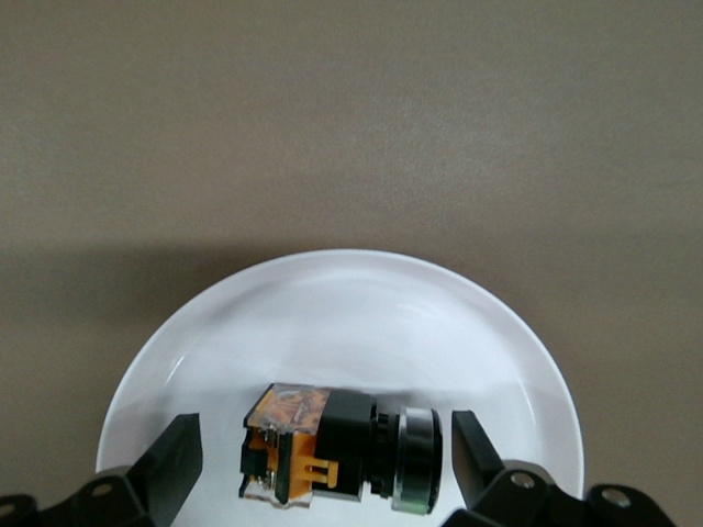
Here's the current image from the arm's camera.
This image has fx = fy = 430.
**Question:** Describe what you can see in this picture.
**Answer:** A black and orange push-button switch with a silver ring lies on a round white plate on a brownish surface, between the two black jaws of my gripper.

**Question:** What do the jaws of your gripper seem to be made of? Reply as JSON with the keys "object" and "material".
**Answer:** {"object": "gripper jaws", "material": "plastic"}

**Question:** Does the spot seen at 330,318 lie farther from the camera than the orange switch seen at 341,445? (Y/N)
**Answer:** Y

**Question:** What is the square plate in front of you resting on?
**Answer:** The plate is round, not square, and it rests on a plain brownish surface.

